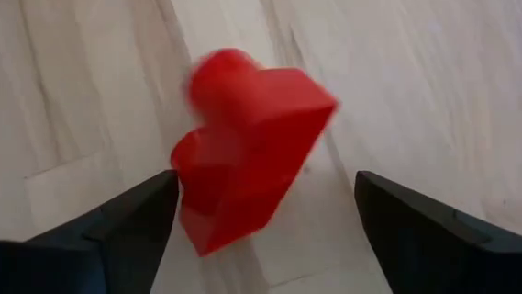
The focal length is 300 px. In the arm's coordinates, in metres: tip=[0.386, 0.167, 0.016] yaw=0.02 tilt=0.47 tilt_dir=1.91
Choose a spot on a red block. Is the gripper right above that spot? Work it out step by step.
Red block: at (266, 109)
Spot straight below the gripper: (267, 181)
Offset right in the image ≈ 0.001 m
Offset up in the image ≈ 0.021 m
Image right, in the arm's axes = (cos(yaw), sin(yaw)) = (cos(0.02), sin(0.02)) = (1.000, 0.020)
Image up, in the arm's axes = (-sin(yaw), cos(yaw)) = (-0.020, 1.000)
Move = offset right × image right + offset up × image up = 0.001 × (1.000, 0.020) + 0.021 × (-0.020, 1.000) = (0.001, 0.021) m
Goal = tip + move = (0.386, 0.167) + (0.001, 0.021) = (0.387, 0.188) m
Distance to move = √(0.001² + 0.021²) = 0.021 m
Lined up (within 0.02 m)? 0.021 ≥ 0.02, so no
